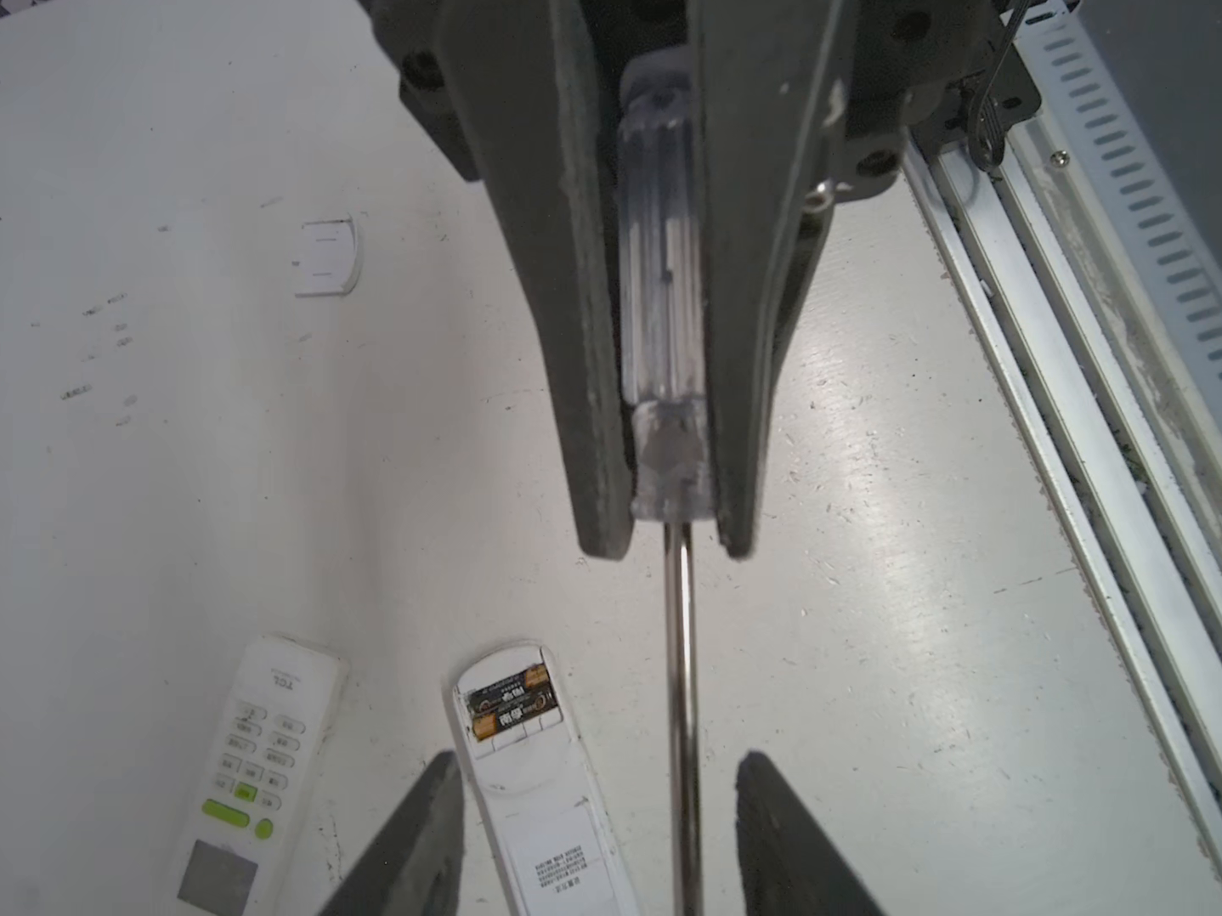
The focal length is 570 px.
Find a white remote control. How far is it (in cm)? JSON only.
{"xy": [539, 823], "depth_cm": 29.4}
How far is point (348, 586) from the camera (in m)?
0.330
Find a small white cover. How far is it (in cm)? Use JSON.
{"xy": [322, 258], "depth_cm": 37.2}
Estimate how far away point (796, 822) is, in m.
0.069
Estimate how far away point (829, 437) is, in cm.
31.8
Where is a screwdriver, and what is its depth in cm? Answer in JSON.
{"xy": [662, 294], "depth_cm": 8.2}
